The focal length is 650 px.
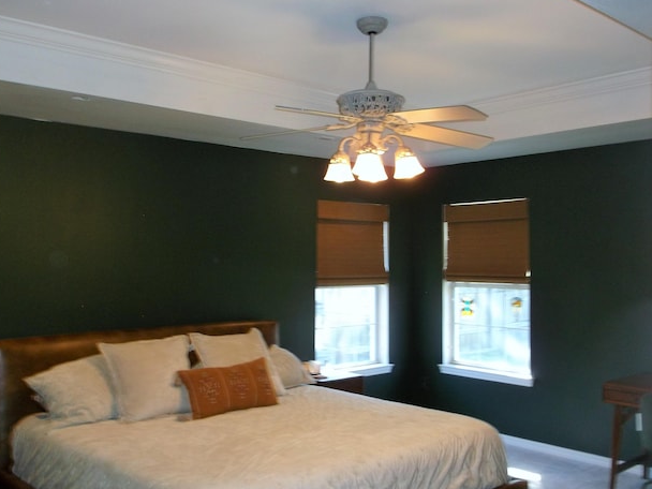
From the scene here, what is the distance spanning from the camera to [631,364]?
4.61 m

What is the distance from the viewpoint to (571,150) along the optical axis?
4961 millimetres

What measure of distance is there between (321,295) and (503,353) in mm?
1611

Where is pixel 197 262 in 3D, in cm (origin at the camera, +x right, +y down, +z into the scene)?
(-92, 13, 462)

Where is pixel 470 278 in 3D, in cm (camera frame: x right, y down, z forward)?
(124, 29, 557)

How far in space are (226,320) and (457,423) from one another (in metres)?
2.04

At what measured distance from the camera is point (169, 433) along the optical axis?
3.15 metres

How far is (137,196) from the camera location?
4.33 m

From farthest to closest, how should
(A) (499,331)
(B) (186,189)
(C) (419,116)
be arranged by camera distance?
(A) (499,331), (B) (186,189), (C) (419,116)

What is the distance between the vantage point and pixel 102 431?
319cm

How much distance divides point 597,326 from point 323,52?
114 inches

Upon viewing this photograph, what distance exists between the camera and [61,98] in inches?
135

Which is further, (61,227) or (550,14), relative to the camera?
(61,227)

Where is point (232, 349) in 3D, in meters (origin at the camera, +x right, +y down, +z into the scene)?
(-0.59, 0.66, 4.09)

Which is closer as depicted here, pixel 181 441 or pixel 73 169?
pixel 181 441

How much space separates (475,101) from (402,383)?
2.70 m

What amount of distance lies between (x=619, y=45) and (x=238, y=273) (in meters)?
2.92

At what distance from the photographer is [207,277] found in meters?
4.67

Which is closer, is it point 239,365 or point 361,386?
point 239,365

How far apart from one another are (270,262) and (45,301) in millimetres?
1701

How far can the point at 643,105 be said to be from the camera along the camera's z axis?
3.87 metres

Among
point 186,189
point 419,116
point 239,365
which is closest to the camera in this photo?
point 419,116

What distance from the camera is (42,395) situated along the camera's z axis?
3.45 m
